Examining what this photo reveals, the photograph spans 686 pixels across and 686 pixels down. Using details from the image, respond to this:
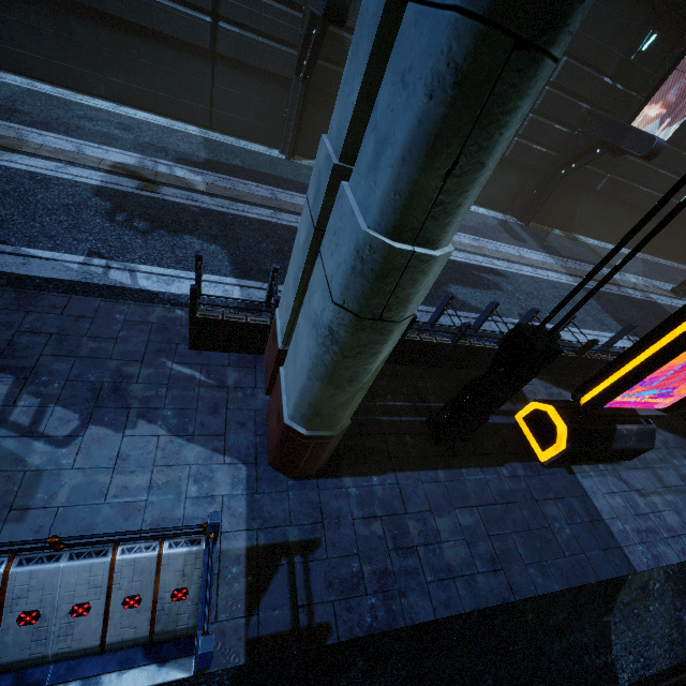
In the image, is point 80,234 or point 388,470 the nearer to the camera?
point 388,470

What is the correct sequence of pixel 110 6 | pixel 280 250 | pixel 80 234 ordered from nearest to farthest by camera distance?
pixel 80 234, pixel 280 250, pixel 110 6

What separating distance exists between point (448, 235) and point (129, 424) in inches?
178

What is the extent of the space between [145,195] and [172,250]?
2.27 meters

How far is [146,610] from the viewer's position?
3.03m

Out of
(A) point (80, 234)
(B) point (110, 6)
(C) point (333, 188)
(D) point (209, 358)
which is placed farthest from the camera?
(B) point (110, 6)

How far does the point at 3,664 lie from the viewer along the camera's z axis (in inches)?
105

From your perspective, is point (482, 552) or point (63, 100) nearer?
point (482, 552)

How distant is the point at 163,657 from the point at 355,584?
79.7 inches

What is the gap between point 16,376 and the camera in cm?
448

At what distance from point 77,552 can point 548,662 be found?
20.5 feet

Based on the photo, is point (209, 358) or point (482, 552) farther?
point (209, 358)

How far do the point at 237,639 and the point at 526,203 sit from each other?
19523 millimetres

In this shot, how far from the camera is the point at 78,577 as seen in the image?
288 centimetres

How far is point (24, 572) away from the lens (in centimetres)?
276

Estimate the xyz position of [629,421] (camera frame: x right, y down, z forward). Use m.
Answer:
(5.52, 1.52, 6.61)

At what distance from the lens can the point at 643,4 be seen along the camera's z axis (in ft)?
40.0

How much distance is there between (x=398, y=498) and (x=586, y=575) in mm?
3076

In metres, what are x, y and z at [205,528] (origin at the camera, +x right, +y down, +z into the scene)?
(-1.20, 1.62, 2.99)

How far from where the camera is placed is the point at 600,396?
17.7 ft

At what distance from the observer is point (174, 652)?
3105mm

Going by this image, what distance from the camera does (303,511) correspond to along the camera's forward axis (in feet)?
14.6

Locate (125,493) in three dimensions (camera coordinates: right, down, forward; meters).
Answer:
(-2.52, 1.75, 3.97)
